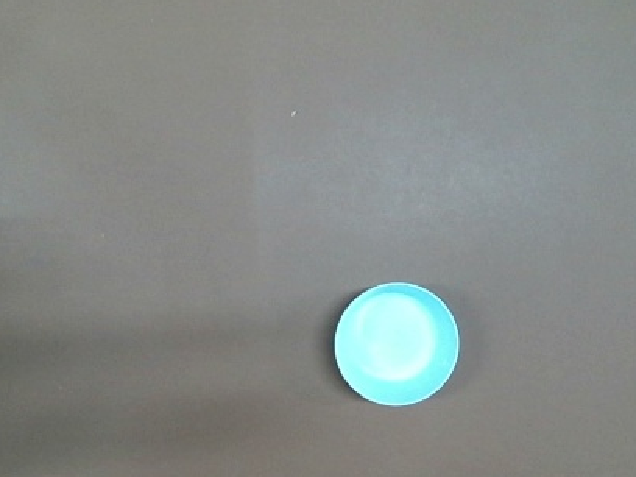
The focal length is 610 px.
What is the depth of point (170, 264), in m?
0.61
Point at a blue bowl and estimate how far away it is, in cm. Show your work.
Location: (396, 343)
Edge pixels: (334, 344), (460, 344)
Span in the image = 460 - 334 = 126 px
True span ~ 12.4 cm
Depth = focal length * true span / span in the image = 610 * 12.4 / 126 = 60.0 cm
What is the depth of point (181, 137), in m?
0.59
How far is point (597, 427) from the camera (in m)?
0.63
